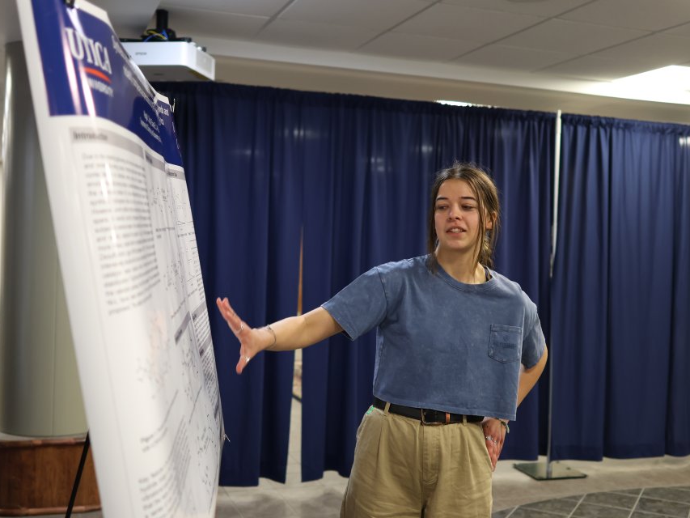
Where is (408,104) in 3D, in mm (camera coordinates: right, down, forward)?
(403, -988, 4769)

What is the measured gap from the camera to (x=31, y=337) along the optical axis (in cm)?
393

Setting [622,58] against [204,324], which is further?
[622,58]

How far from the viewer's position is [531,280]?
4.99 metres

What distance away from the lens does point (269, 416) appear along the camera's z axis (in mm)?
4545

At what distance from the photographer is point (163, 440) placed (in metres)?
0.97

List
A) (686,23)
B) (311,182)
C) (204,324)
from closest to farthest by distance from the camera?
(204,324) → (686,23) → (311,182)

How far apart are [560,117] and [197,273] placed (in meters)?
3.79

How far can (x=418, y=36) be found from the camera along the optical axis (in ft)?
13.9

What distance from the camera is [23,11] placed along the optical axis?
33.5 inches

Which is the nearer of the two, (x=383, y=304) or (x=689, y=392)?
(x=383, y=304)

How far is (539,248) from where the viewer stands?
5.06 metres

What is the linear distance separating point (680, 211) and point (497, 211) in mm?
3722

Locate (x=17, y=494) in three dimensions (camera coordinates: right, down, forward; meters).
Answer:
(-1.68, 1.21, 3.86)

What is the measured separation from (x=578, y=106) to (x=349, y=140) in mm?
2120

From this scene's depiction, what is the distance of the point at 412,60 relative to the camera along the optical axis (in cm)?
489

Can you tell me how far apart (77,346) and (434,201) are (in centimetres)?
143

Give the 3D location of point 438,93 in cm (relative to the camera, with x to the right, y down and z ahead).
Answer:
(66, -118, 532)

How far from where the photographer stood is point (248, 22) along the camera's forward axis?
4.07 meters

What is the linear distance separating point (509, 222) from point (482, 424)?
3050mm

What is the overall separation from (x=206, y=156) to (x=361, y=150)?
3.16 feet

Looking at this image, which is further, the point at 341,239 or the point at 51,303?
the point at 341,239

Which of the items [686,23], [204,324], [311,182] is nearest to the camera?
[204,324]
